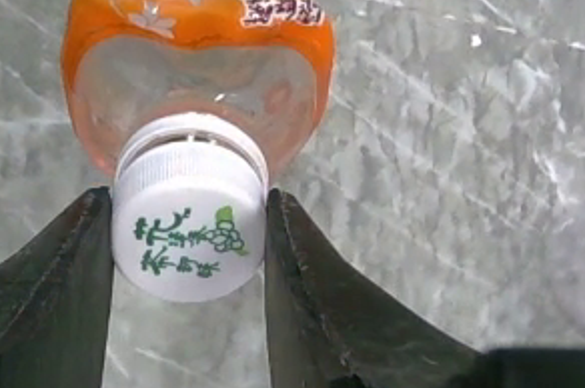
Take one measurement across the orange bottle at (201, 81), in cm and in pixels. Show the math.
Physical span: about 6.9 cm
Edges: (72, 122), (334, 40)
Span in pixels = sqrt((334 - 72)^2 + (122 - 40)^2) = 275 px
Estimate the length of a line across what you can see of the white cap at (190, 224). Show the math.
Physical span: about 3.6 cm
Edges: (190, 115), (190, 301)
Span in pixels = 301 - 115 = 186 px
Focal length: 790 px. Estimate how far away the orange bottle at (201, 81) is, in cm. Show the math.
Depth = focal length * physical span / span in pixels = 790 * 6.9 / 275 = 19.8 cm
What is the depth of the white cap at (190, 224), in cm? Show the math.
Depth = focal length * physical span / span in pixels = 790 * 3.6 / 186 = 15.3 cm
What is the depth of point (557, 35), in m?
0.397
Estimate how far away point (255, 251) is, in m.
0.147
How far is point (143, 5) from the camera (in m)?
0.183
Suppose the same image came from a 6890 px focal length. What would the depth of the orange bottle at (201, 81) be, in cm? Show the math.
Depth = focal length * physical span / span in pixels = 6890 * 6.9 / 275 = 172.9 cm
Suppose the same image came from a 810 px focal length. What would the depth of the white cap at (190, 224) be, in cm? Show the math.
Depth = focal length * physical span / span in pixels = 810 * 3.6 / 186 = 15.7 cm
